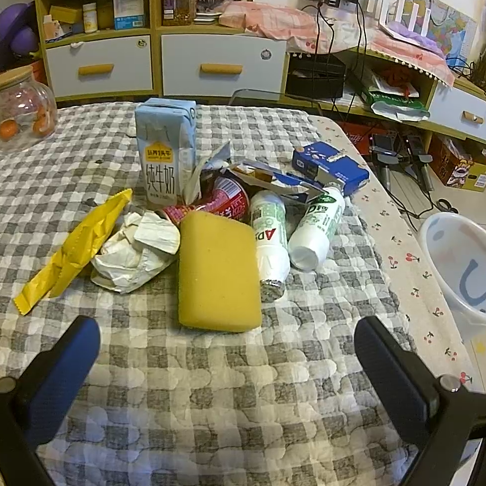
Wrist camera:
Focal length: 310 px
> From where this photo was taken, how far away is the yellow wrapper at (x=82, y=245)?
21.8 centimeters
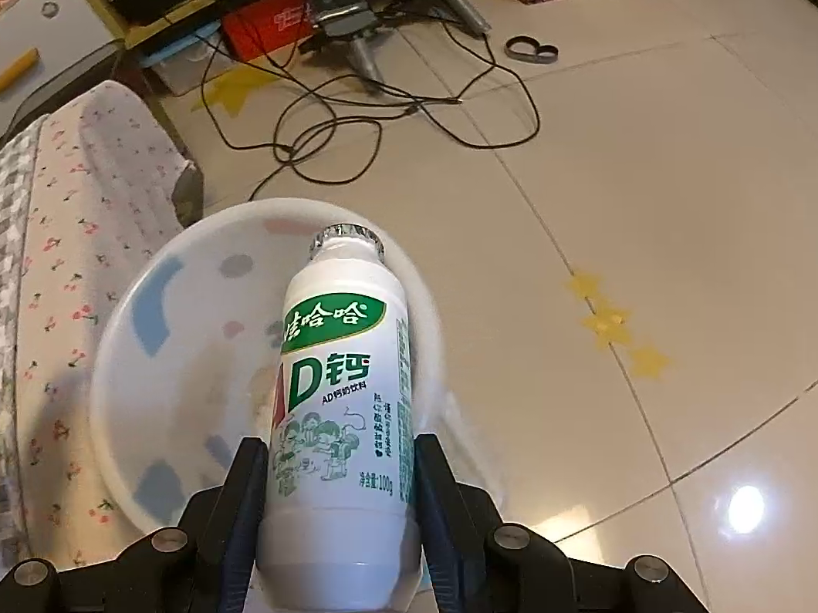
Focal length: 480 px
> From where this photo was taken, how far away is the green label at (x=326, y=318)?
12.2 centimeters
